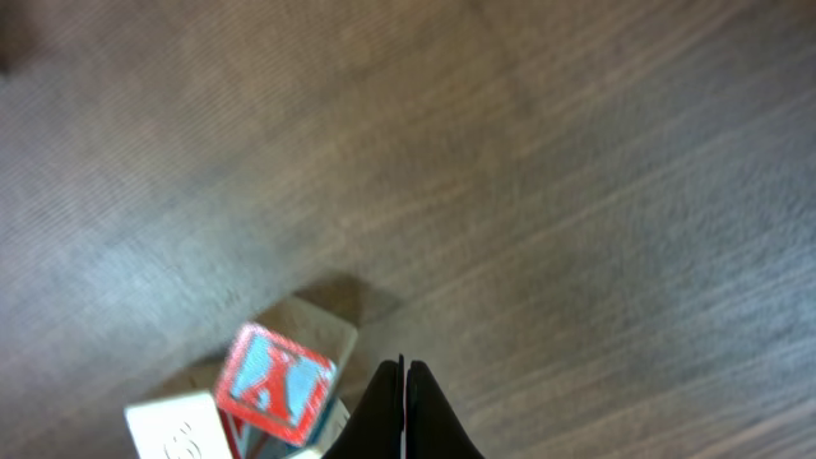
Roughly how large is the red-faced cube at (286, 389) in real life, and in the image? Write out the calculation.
Physical span: about 3.1 cm
Endpoints: (227, 361), (323, 407)
Span in pixels = sqrt((323 - 227)^2 + (407 - 361)^2) = 106 px
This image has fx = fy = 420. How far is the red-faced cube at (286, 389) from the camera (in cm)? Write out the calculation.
Distance from the camera = focal length * physical span / span in pixels = 420 * 3.1 / 106 = 12.3 cm
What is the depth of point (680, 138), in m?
0.130
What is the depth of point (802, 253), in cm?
13.1
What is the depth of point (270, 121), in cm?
14.2
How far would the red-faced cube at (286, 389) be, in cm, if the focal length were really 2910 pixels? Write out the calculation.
Distance from the camera = focal length * physical span / span in pixels = 2910 * 3.1 / 106 = 85.1 cm
